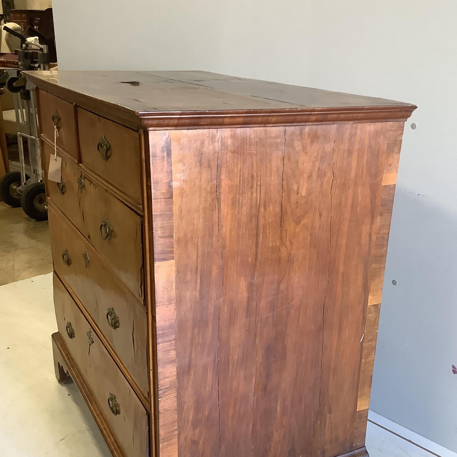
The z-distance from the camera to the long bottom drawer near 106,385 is 2.01 m.
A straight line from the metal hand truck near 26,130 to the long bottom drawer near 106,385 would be 2.63 m long.
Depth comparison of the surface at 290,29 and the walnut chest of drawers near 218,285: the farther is the surface at 290,29.
